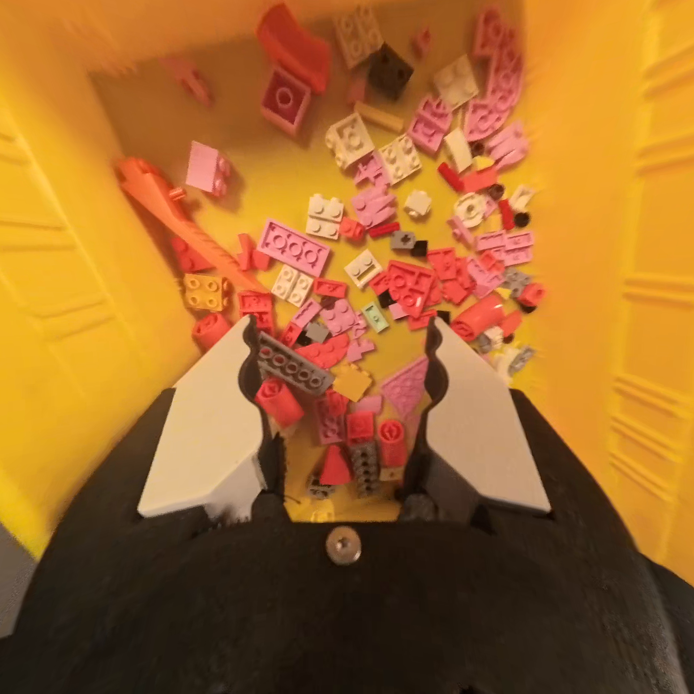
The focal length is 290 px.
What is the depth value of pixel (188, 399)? 0.085 m
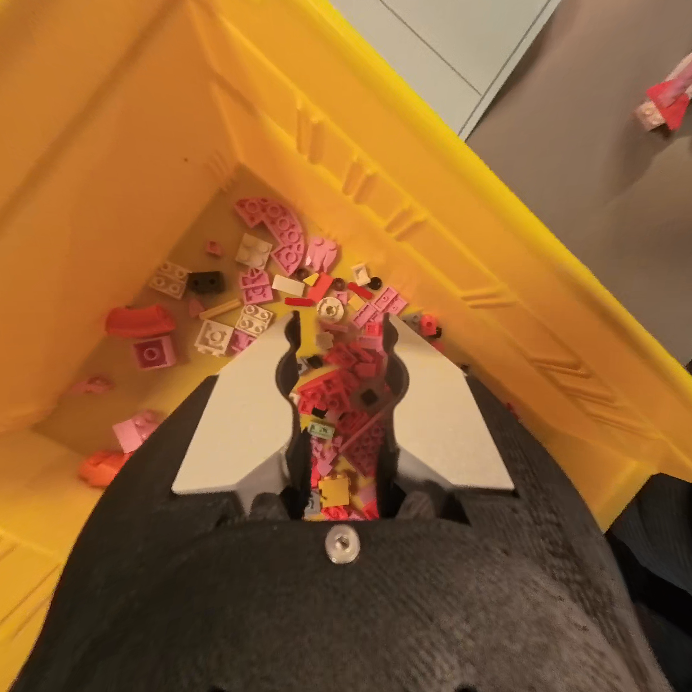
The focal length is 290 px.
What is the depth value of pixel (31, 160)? 0.079 m
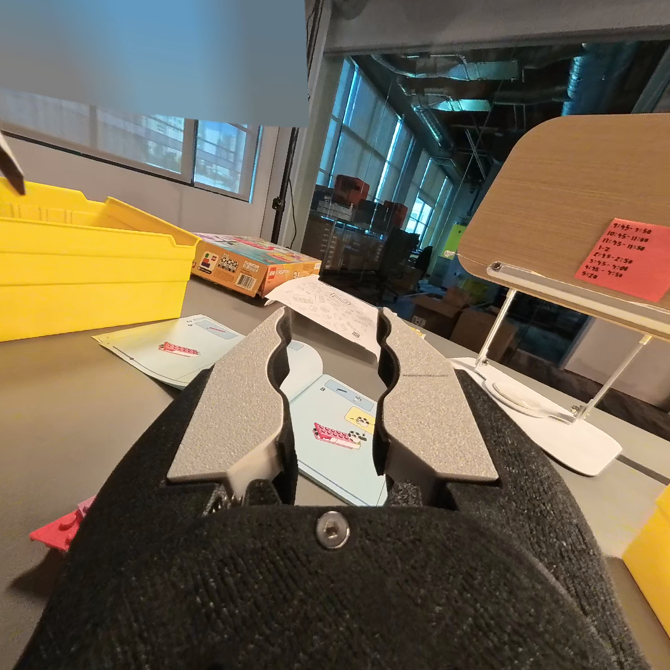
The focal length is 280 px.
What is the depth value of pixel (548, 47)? 2.530 m
